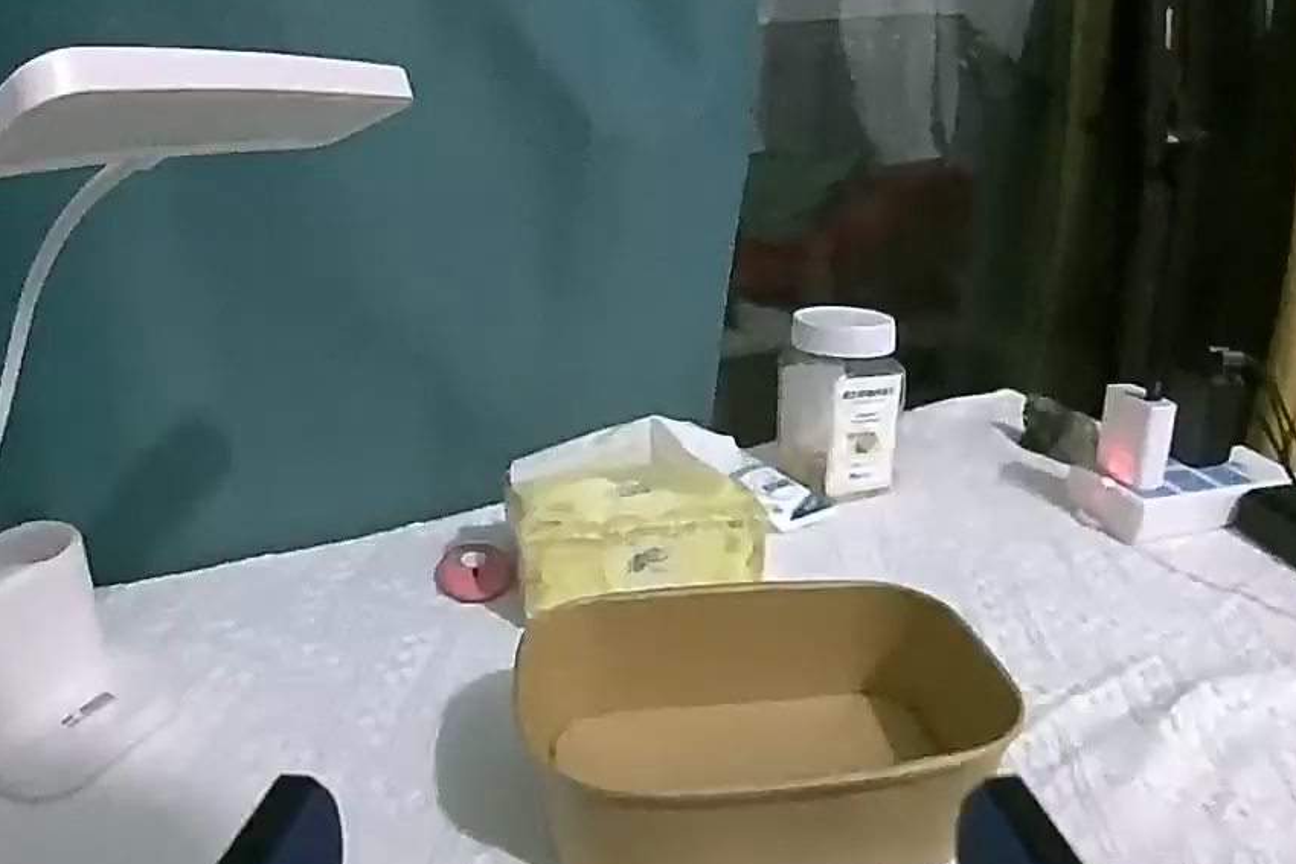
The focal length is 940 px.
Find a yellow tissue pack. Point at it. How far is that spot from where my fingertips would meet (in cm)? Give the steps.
Where the fingertips would meet: at (644, 781), depth: about 13.1 cm
Yellow tissue pack: at (635, 518), depth: about 43.9 cm
Forward = object depth - fingertip depth = 43.9 - 13.1 = 30.8 cm
Right of the fingertips: about -0.5 cm
Down from the fingertips: about -4.4 cm
Distance = sqrt(forward^2 + right^2 + down^2) = sqrt(30.8^2 + (-0.5)^2 + (-4.4)^2) = 31.1 cm
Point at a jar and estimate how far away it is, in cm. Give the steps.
Position in the image: (837, 387)
Opposite edges: (841, 307), (841, 499)
Apparent size = 499 - 307 = 192 px
Physical size: about 11.9 cm
Distance from the camera = focal length * physical size / apparent size = 940 * 11.9 / 192 = 58.3 cm
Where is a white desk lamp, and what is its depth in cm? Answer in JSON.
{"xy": [32, 704], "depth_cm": 33.0}
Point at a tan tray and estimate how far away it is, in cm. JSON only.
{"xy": [728, 738], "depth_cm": 35.9}
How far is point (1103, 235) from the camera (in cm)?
117.8
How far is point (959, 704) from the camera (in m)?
0.333
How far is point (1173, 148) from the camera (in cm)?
95.9
